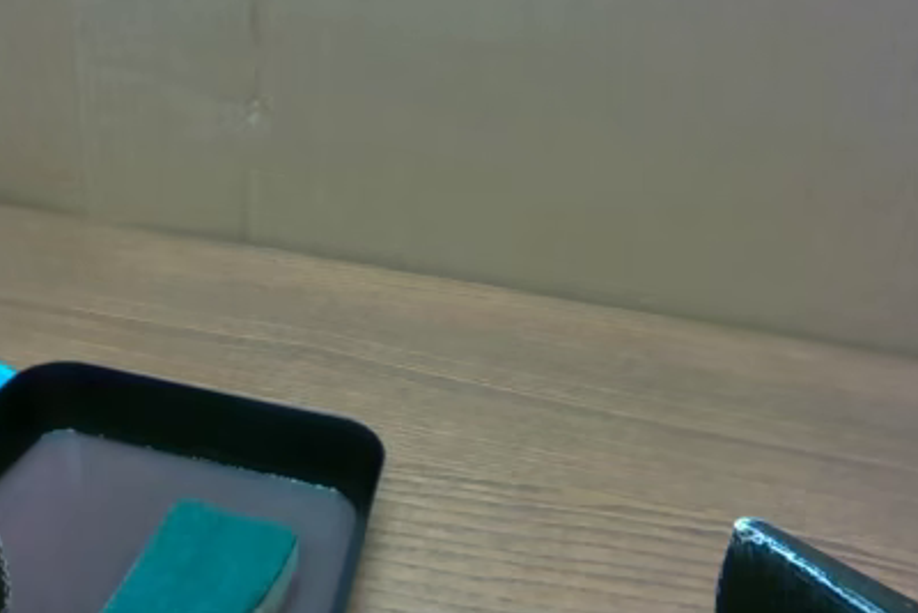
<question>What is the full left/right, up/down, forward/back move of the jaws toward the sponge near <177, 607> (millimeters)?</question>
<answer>left by 66 millimetres, down by 147 millimetres and forward by 124 millimetres</answer>
